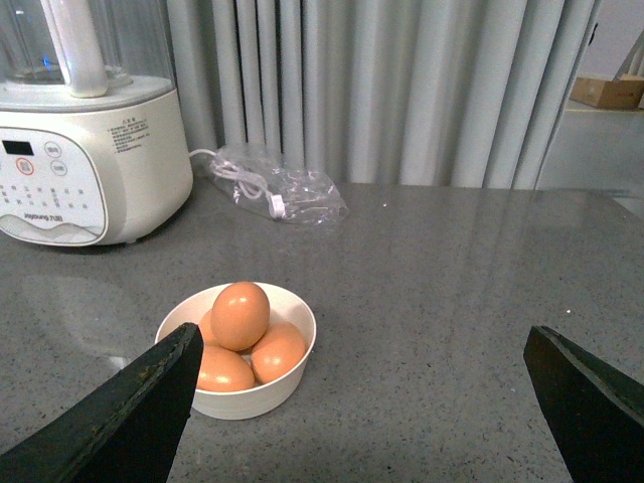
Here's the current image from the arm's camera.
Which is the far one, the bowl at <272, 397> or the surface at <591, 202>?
surface at <591, 202>

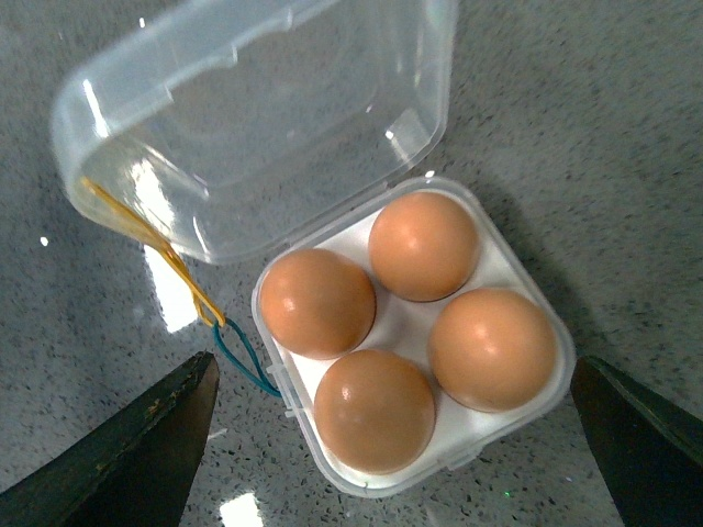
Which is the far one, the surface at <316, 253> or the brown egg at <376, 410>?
surface at <316, 253>

